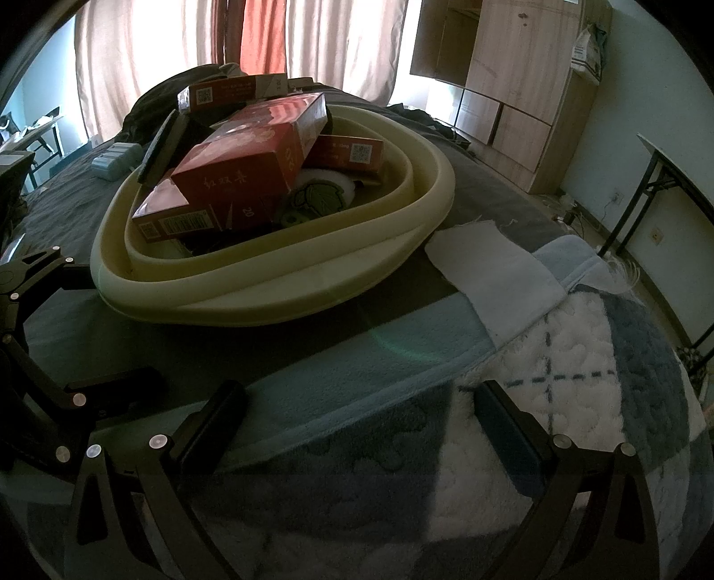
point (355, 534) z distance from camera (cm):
8.9
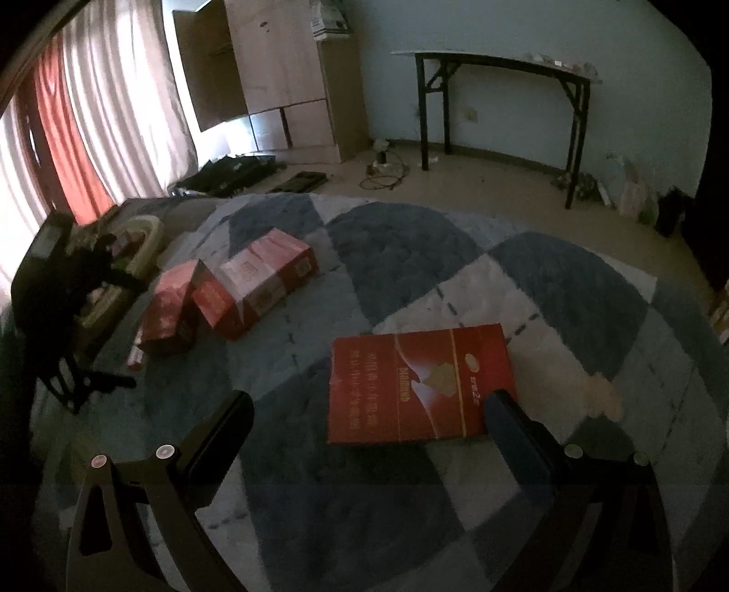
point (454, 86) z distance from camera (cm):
134.2
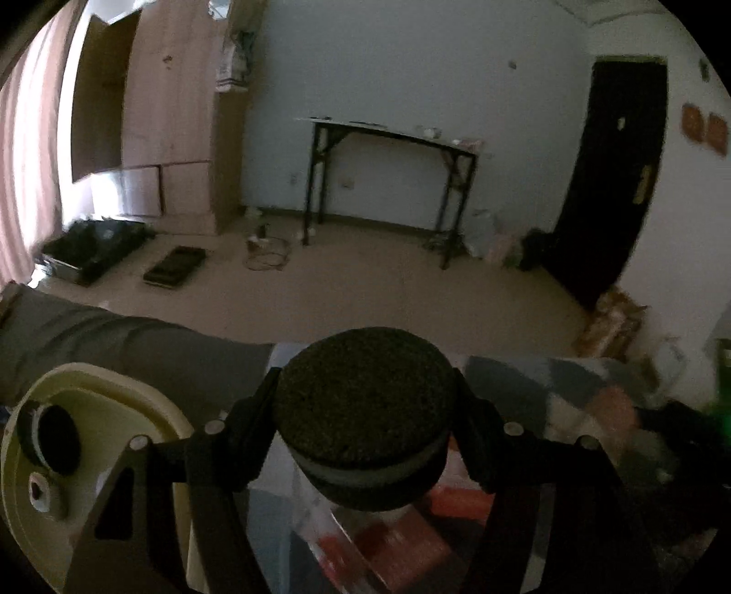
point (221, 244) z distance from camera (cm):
146.9
